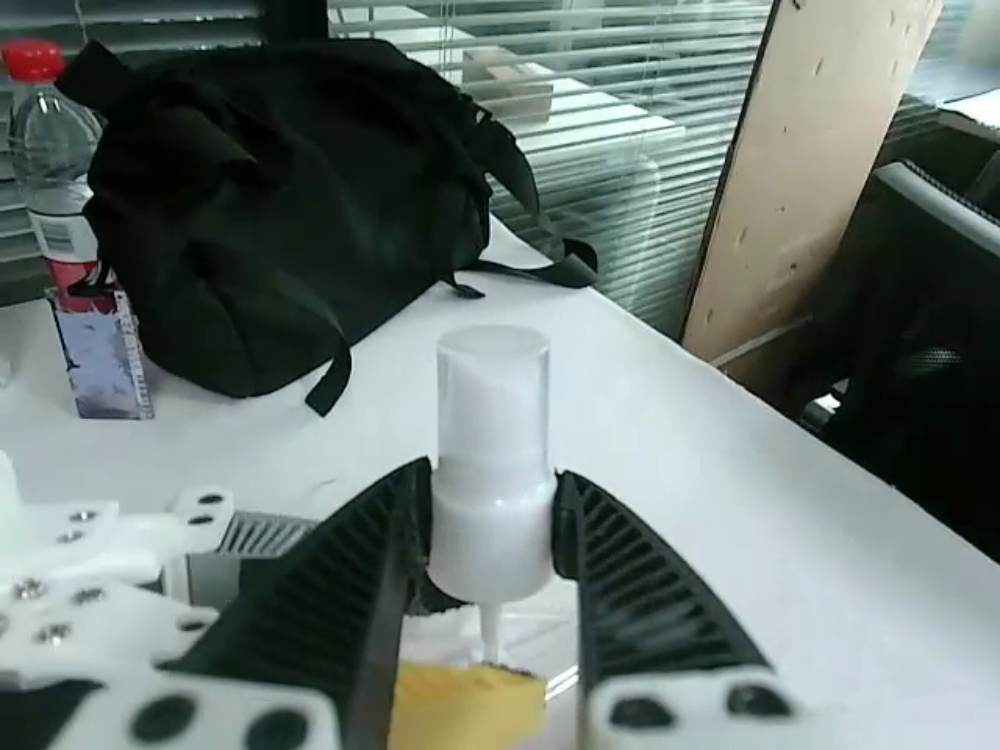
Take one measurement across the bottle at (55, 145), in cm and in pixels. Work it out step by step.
True span ≈ 15.2 cm
Edge pixels: (46, 40), (68, 286)
Span in pixels = √((68 - 46)² + (286 - 40)²) = 247 px
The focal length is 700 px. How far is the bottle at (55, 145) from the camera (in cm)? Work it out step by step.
Distance from the camera = focal length · true span / span in pixels = 700 · 15.2 / 247 = 43.1 cm
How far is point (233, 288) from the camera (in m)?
0.50
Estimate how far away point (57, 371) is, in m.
0.54
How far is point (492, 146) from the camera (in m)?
0.69
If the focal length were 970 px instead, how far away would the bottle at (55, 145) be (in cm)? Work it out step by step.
Distance from the camera = focal length · true span / span in pixels = 970 · 15.2 / 247 = 59.7 cm
